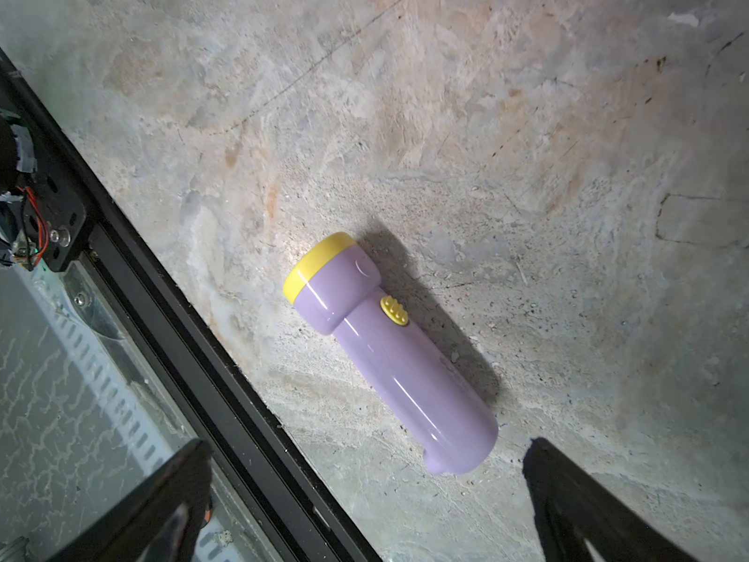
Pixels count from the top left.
Along the approach direction, how far must the gripper still advance to reach the lilac flashlight at (x=393, y=351)?
About 5.3 centimeters.
State the lateral offset of the lilac flashlight at (x=393, y=351) with respect to the gripper tips.
Right by 1.4 centimeters.
